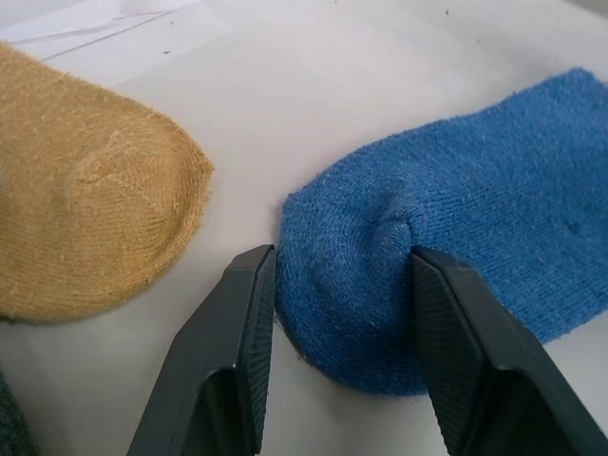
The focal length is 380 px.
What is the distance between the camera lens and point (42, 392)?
0.080 metres

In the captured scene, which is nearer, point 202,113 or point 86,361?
point 86,361

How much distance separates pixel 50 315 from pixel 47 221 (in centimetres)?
2.4

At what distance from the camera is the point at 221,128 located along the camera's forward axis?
0.129 metres

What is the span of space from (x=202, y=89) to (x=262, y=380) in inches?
4.31

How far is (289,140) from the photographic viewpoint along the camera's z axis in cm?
12.4

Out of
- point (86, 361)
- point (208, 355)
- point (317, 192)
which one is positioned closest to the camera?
point (208, 355)

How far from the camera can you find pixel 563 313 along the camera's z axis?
0.325 ft

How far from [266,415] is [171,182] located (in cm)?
6.6

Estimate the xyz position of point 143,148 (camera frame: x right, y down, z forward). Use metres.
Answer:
(-0.046, -0.023, 0.106)

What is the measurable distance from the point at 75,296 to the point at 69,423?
2.7cm

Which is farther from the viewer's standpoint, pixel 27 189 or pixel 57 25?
pixel 57 25

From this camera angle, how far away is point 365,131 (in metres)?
0.126

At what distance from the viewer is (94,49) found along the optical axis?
0.146 metres

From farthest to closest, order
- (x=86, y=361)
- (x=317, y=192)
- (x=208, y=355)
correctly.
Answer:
1. (x=317, y=192)
2. (x=86, y=361)
3. (x=208, y=355)

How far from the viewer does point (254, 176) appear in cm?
11.6

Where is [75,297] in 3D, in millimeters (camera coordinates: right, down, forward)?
(-53, 16, 86)

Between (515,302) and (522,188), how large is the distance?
3.8 centimetres

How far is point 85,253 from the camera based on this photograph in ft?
0.295

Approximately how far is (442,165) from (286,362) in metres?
0.077

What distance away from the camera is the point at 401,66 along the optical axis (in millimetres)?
156

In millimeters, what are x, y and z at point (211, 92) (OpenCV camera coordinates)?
(-35, -51, 140)
